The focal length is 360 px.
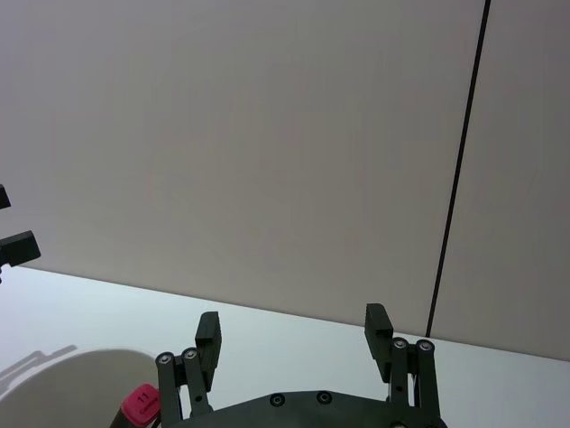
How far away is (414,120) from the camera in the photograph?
345 millimetres

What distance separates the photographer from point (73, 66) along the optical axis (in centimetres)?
41.6

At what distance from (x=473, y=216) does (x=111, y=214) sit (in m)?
0.460

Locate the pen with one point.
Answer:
(138, 405)

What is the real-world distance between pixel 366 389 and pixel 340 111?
29.8 cm

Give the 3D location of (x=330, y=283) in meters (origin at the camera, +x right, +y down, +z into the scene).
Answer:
(0.058, 0.088, 0.451)

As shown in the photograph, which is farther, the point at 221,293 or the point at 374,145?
the point at 221,293

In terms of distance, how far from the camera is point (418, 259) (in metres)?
0.407

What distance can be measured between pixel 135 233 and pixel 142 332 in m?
0.140

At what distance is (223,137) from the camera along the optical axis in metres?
0.404

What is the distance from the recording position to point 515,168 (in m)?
0.336

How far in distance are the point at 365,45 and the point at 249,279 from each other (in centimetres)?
31.4

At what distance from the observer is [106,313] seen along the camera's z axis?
457mm

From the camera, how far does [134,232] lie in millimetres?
498

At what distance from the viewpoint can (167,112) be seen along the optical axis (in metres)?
0.412

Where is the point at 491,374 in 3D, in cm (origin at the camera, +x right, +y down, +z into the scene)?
(23.7, 18.4, 40.1)
